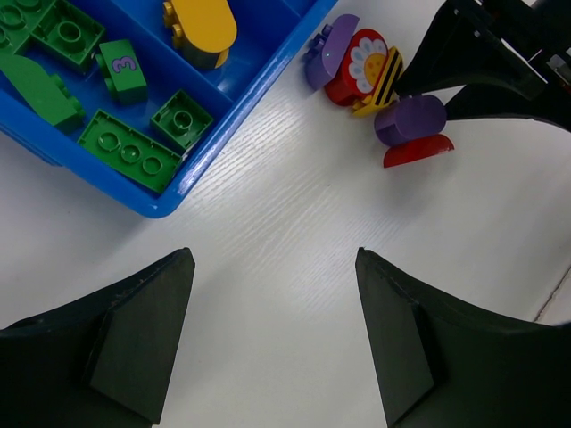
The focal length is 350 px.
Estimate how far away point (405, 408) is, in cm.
9.1
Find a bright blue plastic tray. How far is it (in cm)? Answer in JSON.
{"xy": [274, 27], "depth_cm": 26.6}
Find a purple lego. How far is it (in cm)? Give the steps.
Pixel: (415, 118)
Edge pixels: (376, 129), (444, 109)
Span in pixels = sqrt((444 - 376)**2 + (129 - 109)**2) = 71 px
Physical span ~ 6.9 cm
Distance = focal length * physical span / span in pixels = 350 * 6.9 / 71 = 34.0 cm
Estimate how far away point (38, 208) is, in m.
0.236
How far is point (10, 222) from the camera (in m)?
0.230
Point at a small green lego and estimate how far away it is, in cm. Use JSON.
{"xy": [126, 82], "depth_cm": 22.5}
